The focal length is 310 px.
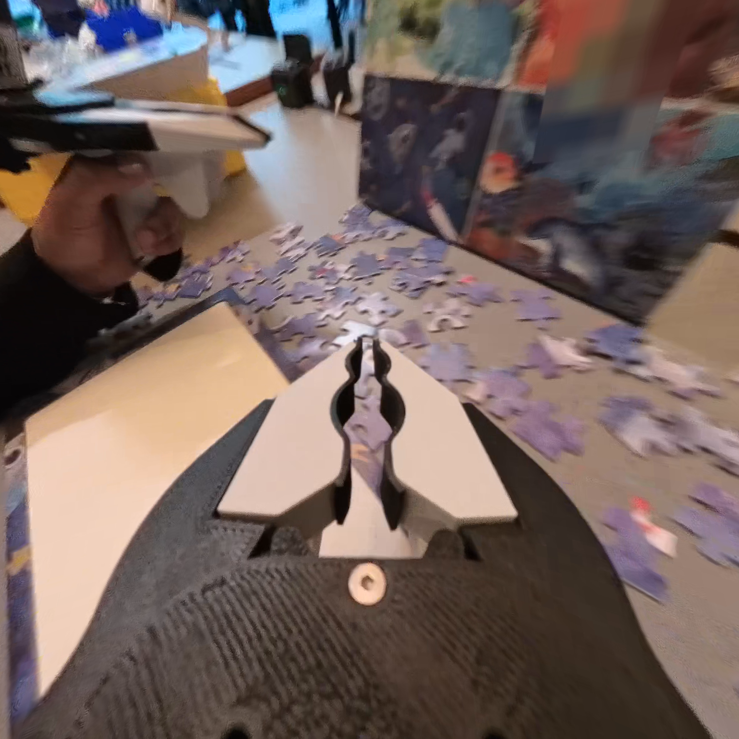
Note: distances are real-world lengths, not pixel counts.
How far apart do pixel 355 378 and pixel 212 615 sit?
0.278 ft

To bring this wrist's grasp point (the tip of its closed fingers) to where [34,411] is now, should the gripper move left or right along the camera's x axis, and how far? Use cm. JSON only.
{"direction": "left", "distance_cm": 28.1}

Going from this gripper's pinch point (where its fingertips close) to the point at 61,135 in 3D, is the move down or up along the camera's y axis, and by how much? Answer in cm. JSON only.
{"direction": "up", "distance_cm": 11.7}

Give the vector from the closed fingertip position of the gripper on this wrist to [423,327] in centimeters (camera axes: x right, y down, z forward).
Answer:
(4.3, -1.8, 9.1)

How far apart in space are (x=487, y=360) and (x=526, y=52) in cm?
19.8

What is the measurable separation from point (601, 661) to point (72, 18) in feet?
9.623

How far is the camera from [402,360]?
0.115 meters

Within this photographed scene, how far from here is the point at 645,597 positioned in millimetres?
137

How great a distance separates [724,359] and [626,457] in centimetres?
9.6

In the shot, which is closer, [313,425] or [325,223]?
[313,425]

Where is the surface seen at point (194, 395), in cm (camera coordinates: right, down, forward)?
(-13.7, 2.0, 24.2)

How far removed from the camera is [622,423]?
179 millimetres

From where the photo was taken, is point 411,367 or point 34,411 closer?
point 411,367

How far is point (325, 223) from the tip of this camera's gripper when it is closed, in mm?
252

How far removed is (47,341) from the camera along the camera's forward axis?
0.818 feet

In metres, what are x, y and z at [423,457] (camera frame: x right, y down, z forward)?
(0.013, 0.022, 0.077)

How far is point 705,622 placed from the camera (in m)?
0.130

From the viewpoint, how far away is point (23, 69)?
201 mm

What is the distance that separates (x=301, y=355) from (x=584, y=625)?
0.224 meters

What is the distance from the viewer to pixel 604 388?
19.2 cm

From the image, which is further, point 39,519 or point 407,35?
point 407,35

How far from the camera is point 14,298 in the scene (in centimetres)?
22.7

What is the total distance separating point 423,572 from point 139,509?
220 millimetres

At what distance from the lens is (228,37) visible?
927 millimetres

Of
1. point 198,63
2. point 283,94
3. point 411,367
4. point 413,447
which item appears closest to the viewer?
point 413,447

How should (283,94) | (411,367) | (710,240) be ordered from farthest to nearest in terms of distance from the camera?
(283,94)
(710,240)
(411,367)

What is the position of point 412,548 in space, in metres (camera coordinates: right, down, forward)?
(0.023, 0.093, 0.162)
